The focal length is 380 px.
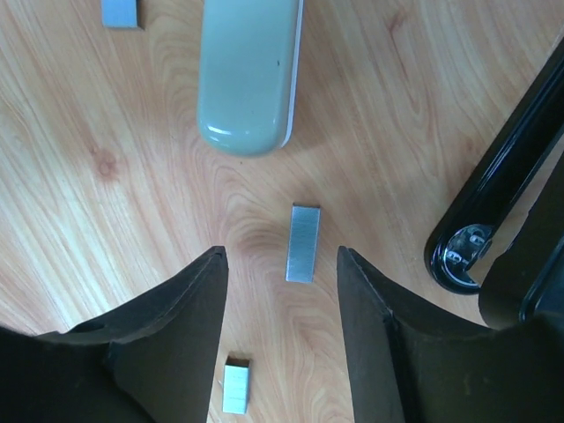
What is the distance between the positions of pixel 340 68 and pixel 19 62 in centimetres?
14.2

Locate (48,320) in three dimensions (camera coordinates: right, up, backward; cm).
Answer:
(-12.4, -5.8, -20.0)

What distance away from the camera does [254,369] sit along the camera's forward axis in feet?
0.653

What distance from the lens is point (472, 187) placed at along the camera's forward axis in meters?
0.160

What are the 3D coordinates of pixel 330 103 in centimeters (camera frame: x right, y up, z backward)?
(2.1, 4.6, -16.1)

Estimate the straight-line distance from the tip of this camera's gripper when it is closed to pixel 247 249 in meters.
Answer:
0.034

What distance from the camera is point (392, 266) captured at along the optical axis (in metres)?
0.178

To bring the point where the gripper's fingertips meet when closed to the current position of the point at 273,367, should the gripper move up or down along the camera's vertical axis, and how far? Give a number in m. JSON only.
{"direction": "down", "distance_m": 0.065}

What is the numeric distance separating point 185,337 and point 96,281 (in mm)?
127

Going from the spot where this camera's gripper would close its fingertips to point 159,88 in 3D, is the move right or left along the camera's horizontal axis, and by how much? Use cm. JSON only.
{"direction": "left", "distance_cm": 4.7}

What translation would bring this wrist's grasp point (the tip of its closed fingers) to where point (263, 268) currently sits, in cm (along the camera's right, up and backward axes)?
(-0.3, -1.0, -3.4)

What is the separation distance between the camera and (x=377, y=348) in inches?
3.20

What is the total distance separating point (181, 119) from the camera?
0.550 feet

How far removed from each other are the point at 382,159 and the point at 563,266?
8.0 cm

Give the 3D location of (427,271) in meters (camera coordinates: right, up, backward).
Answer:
(0.069, -0.028, -0.178)

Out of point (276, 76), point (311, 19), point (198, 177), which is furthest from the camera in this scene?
point (198, 177)

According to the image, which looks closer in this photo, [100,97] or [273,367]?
[100,97]

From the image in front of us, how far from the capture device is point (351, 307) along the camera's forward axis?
11.2cm

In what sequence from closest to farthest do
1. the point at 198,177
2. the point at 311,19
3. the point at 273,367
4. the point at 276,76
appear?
1. the point at 276,76
2. the point at 311,19
3. the point at 198,177
4. the point at 273,367

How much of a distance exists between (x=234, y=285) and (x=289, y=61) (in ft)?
0.368

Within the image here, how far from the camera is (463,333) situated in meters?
0.065

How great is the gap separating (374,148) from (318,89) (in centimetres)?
3.5

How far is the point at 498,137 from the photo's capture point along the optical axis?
158mm

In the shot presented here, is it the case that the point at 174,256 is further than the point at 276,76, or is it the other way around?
the point at 174,256

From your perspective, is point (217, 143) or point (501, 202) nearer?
point (217, 143)

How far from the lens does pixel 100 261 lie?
0.189 m

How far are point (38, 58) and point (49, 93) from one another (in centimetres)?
1.5
